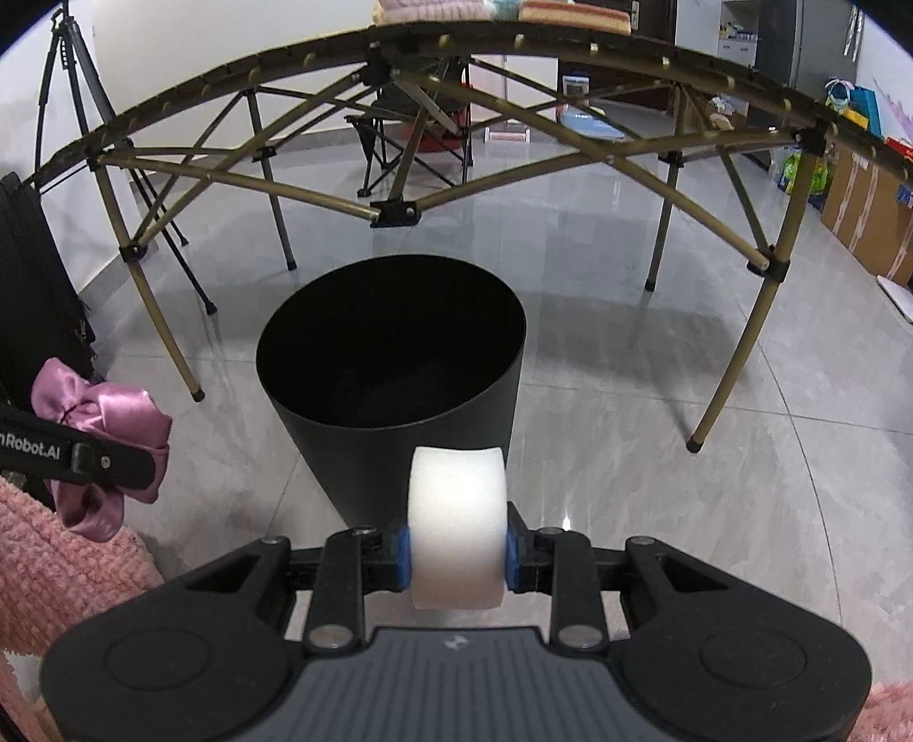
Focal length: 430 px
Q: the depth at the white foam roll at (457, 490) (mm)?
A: 117
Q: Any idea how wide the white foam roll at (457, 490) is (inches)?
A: 1.0
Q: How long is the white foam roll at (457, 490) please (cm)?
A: 4.8
